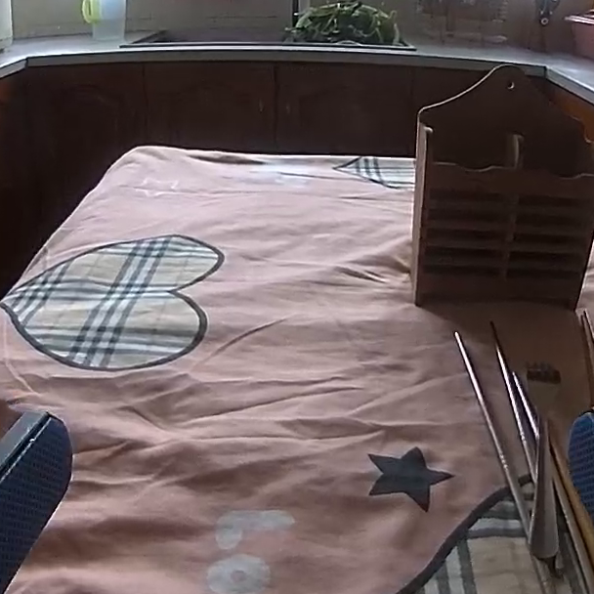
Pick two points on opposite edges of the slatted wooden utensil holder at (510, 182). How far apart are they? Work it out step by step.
Actual size ≈ 18.8 cm
Edge pixels: (507, 299), (514, 66)
Apparent size = √((514 - 507)² + (299 - 66)²) = 233 px
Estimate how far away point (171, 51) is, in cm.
146.7
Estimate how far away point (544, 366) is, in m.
0.39
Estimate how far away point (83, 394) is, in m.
0.34
